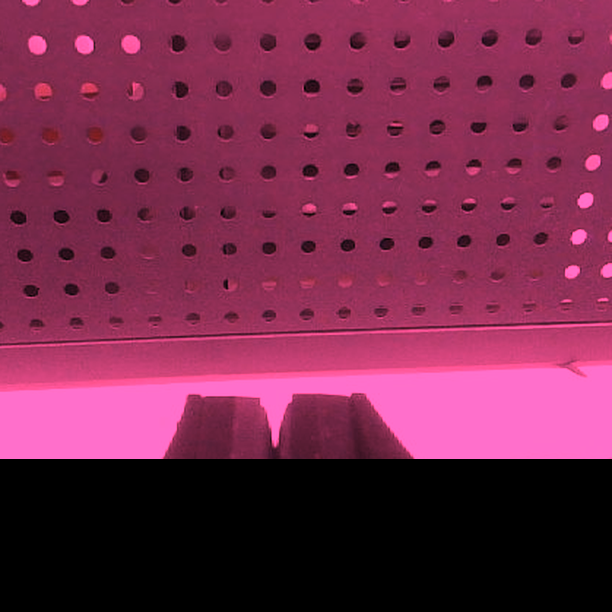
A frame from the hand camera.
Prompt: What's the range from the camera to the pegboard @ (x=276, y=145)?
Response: about 268 mm

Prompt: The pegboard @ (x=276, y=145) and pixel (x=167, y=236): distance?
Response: about 55 mm

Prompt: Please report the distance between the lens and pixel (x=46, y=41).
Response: about 245 mm

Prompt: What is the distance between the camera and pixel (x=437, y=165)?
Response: about 282 mm

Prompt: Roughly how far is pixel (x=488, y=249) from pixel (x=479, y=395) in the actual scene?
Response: about 62 mm

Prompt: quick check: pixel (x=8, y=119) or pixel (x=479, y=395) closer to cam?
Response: pixel (x=8, y=119)

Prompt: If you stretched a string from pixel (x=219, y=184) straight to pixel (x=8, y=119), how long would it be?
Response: about 78 mm

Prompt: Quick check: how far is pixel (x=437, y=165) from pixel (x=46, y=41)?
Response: about 149 mm

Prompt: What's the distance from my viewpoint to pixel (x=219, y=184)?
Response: about 271 mm

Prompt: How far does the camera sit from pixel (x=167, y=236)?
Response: about 277 mm

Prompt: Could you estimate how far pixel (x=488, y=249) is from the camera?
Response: about 295 mm

